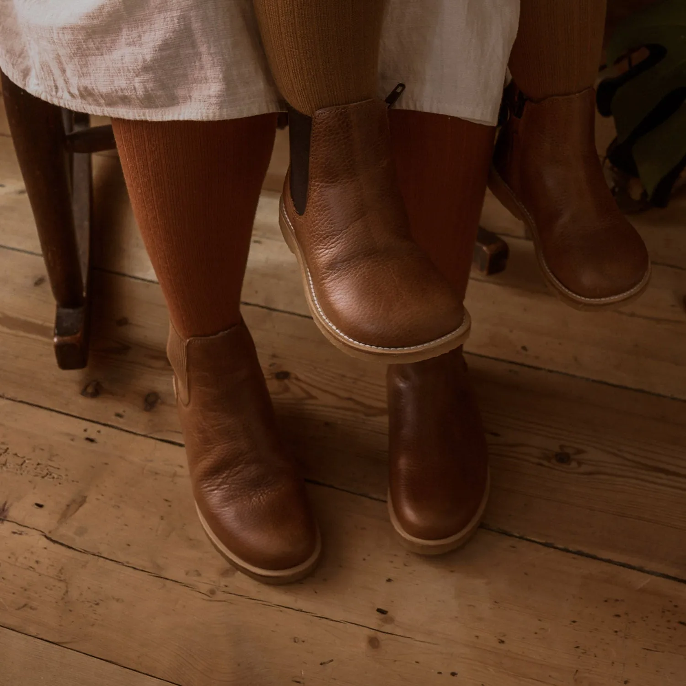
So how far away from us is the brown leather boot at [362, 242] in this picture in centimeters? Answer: 62.6 centimetres
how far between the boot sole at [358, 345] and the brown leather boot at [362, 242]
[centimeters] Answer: 6.2 centimetres
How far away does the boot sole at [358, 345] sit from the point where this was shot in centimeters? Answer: 62.4 centimetres
